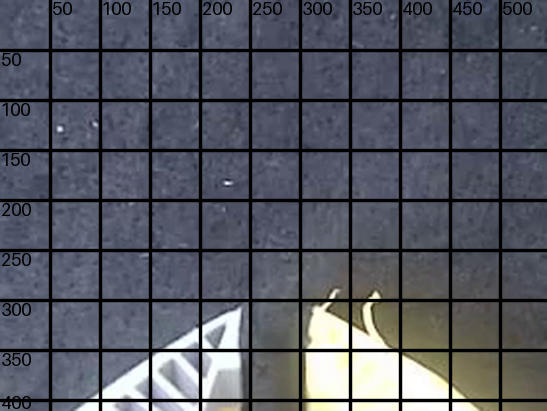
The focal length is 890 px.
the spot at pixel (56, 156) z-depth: 14 cm
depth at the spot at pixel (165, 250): 14 cm
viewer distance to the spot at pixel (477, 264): 13 cm
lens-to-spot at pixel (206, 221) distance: 14 cm
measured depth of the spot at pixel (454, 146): 13 cm
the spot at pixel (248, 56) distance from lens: 14 cm
